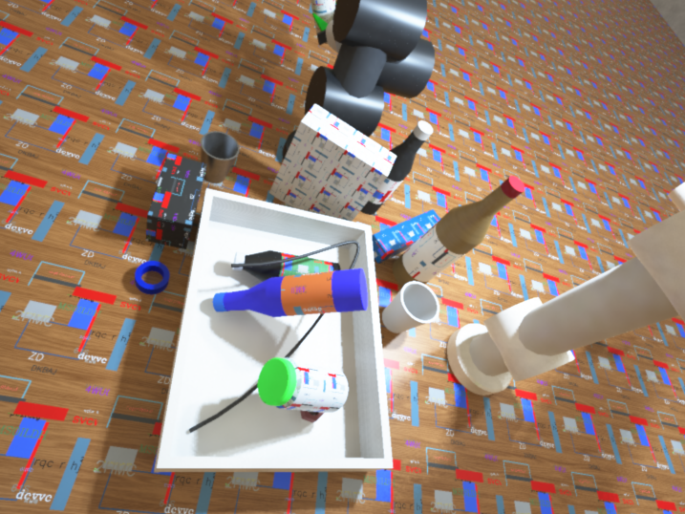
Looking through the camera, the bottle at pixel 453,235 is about 27 inches away.
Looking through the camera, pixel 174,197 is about 24 inches away.
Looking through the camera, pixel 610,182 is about 57 inches away.
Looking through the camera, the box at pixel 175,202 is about 24 inches away.
